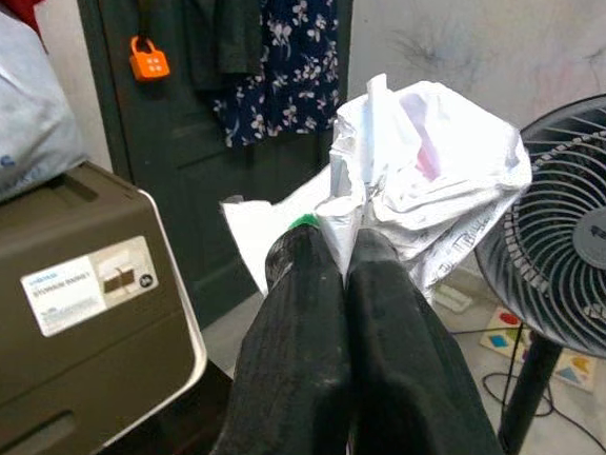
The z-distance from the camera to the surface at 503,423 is 0.68m.
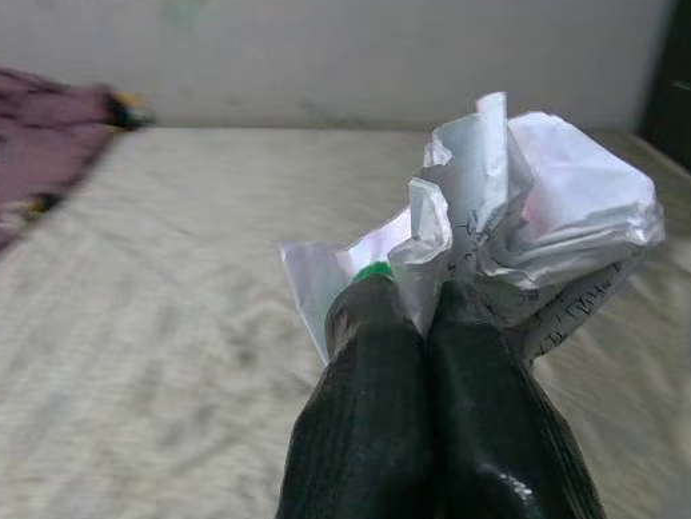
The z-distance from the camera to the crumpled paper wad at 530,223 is 0.11m.
